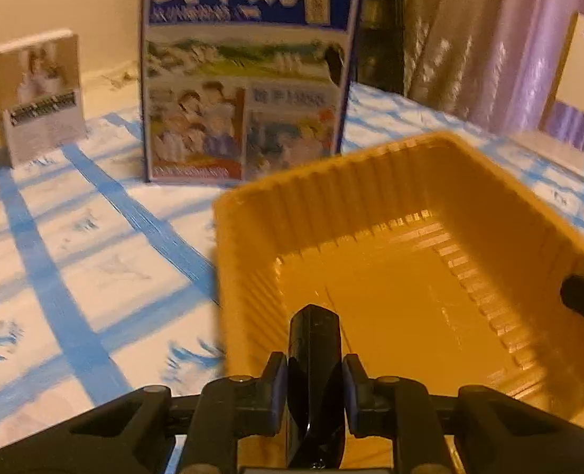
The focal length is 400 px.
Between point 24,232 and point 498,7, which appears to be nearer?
point 24,232

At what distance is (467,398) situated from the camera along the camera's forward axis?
83 mm

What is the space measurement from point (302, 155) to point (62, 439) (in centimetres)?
38.9

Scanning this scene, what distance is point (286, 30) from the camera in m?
0.350

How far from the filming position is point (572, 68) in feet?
3.440

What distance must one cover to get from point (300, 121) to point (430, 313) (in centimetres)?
24.4

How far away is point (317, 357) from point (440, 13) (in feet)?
5.775

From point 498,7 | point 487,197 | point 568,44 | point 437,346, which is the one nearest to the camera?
point 437,346

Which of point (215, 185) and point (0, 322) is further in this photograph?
point (215, 185)

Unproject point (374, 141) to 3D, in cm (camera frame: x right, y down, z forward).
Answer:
(13.1, -15.6, 61.4)

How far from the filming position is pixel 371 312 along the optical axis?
0.270 meters

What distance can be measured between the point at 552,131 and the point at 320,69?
1326 mm

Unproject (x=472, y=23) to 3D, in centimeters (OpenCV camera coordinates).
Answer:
(74.2, -92.2, 136.1)

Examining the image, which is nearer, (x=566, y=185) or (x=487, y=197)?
(x=487, y=197)

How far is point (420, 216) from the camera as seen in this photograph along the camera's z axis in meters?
0.329

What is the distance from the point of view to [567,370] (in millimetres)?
182

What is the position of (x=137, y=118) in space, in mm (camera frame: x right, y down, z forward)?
(-273, -211, 635)

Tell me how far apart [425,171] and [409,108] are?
1.914 feet

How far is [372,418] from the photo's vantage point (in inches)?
3.51

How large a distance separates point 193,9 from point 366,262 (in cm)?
29.3

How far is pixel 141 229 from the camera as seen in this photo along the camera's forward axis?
1.174 ft

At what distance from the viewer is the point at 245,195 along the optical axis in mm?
303

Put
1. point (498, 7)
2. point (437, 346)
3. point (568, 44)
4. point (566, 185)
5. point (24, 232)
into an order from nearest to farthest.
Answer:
point (437, 346) < point (24, 232) < point (566, 185) < point (568, 44) < point (498, 7)
